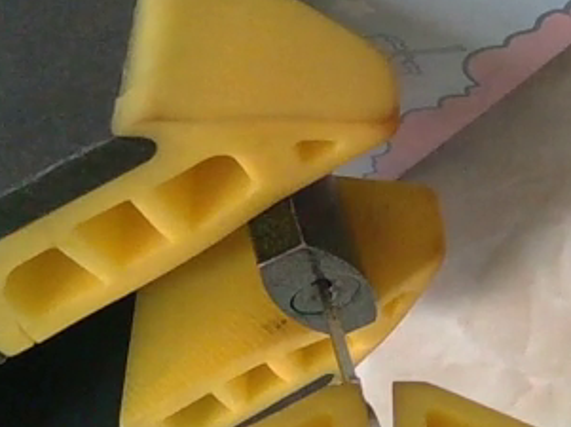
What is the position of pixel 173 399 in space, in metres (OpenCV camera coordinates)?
(-0.018, 0.030, 0.128)

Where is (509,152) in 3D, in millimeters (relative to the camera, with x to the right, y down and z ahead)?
(53, -14, 173)

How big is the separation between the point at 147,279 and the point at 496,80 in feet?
0.218

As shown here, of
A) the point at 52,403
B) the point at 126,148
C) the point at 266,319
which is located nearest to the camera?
the point at 126,148

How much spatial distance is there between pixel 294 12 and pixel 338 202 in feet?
0.099

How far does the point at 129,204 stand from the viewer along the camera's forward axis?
0.102 meters

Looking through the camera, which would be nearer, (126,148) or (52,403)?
(126,148)

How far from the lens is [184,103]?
0.288 ft

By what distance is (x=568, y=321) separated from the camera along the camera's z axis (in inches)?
5.64

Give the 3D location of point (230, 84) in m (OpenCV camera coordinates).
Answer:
(-0.007, -0.016, 0.092)

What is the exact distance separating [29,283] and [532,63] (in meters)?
0.083

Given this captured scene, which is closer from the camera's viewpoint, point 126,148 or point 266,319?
point 126,148

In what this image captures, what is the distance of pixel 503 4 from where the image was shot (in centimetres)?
10.6

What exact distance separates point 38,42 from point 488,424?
72 mm

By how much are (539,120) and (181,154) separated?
10.4cm

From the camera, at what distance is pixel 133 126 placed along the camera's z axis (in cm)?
8.5

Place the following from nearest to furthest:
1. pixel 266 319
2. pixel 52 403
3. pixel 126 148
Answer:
1. pixel 126 148
2. pixel 266 319
3. pixel 52 403

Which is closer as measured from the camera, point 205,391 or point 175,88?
point 175,88

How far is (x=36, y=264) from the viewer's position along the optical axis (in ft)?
0.340

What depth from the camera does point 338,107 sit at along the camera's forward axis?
0.318ft

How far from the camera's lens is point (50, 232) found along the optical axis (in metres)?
0.093

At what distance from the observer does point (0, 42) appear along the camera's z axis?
0.334ft

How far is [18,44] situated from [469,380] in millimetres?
117
